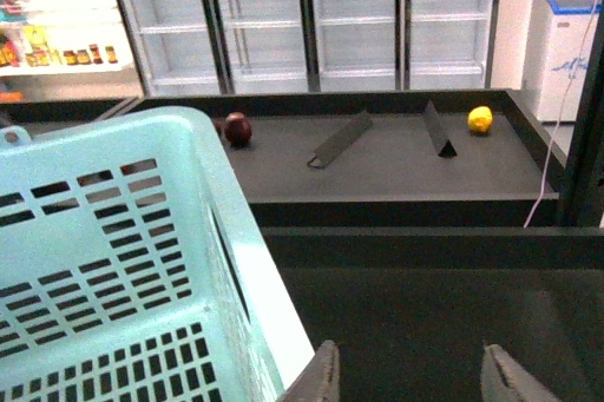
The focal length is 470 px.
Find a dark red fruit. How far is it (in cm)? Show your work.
Position in the image: (236, 129)
Edge pixels: (237, 112), (237, 147)
Size in the image = 147 - 112 = 35 px
True size ~ 9.5 cm
Distance from the camera = focal length * true size / size in the image = 470 * 9.5 / 35 = 127.6 cm
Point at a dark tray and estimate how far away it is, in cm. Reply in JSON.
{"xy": [584, 321], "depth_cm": 69.3}
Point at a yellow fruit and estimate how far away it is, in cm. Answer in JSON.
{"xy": [480, 119], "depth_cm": 131.6}
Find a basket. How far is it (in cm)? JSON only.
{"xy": [99, 238], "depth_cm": 36.4}
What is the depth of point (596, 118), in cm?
71.6
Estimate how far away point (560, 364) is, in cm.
62.3
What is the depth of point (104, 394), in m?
0.39
